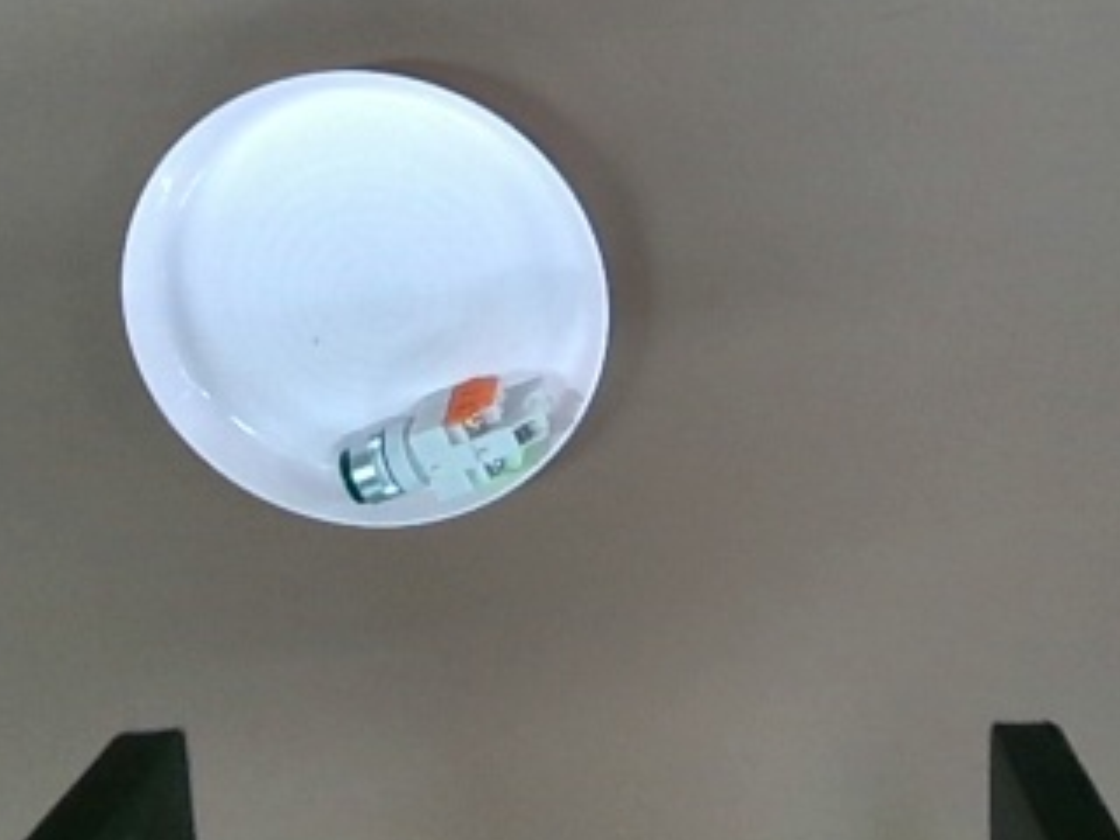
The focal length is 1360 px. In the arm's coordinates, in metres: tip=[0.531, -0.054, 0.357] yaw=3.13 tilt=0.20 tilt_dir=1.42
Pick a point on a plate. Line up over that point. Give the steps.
Plate: at (358, 246)
Going straight down, the gripper lands at: (666, 117)
Gap right in the image: about -0.118 m
Gap up in the image: about -0.047 m
Image right, in the arm's axes = (cos(yaw), sin(yaw)) = (cos(3.13), sin(3.13)) = (-1.000, 0.012)
Image up, in the arm's axes = (-sin(yaw), cos(yaw)) = (-0.012, -1.000)
Move = gap right * image right + gap up * image up = -0.118 * (-1.000, 0.012) + (-0.047) * (-0.012, -1.000) = (0.119, 0.046) m
New position = tip + move = (0.531, -0.054) + (0.119, 0.046) = (0.650, -0.008) m
Distance to move = sqrt(0.119^2 + 0.046^2) = 0.128 m
Lined up already (within 0.02 m)? 0.128 >= 0.02, so no
